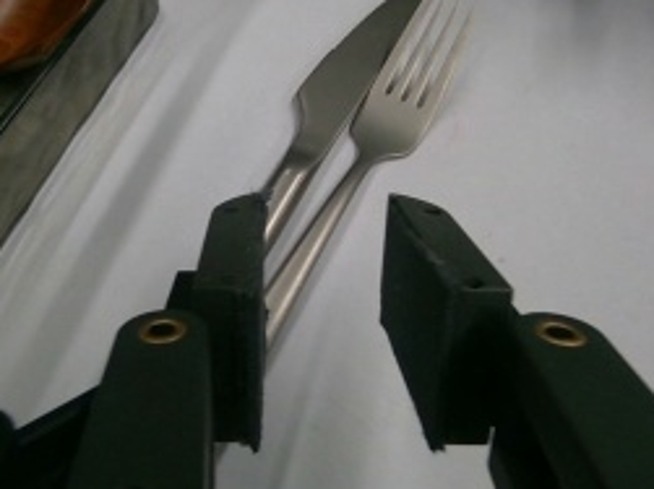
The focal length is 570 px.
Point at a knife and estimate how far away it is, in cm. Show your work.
Position in the image: (334, 87)
Opposite edges: (305, 84), (354, 114)
Size in pixels = sqrt((354 - 305)^2 + (114 - 84)^2) = 57 px
Physical size ≈ 2.0 cm
Distance = focal length * physical size / size in pixels = 570 * 2.0 / 57 = 20.0 cm
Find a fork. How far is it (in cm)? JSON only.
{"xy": [399, 107], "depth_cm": 19.2}
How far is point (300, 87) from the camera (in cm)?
19.4
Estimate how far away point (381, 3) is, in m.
0.223
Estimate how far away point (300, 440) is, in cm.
13.3
